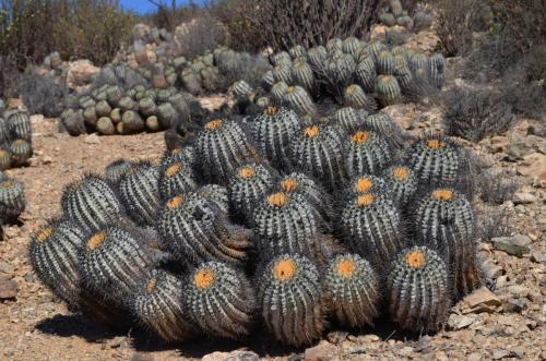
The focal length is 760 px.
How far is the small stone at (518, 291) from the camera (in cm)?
470.5
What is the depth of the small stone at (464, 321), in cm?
442.2
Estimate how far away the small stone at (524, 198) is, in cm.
594.5
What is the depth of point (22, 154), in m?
9.008
